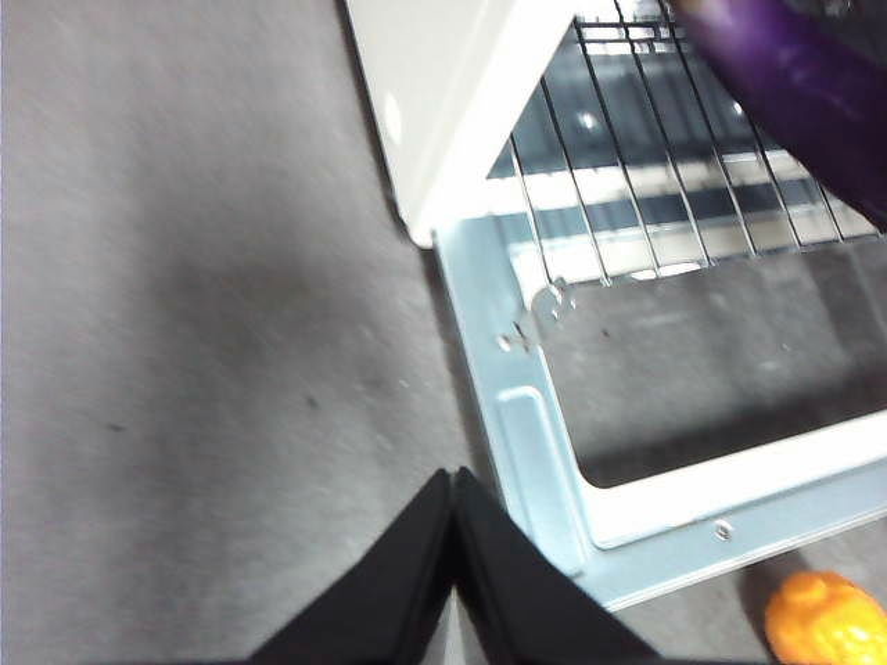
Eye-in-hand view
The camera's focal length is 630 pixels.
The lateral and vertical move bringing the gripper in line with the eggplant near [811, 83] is 0.146 m to the right and 0.076 m up.
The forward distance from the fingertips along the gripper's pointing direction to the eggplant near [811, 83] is 0.175 m.
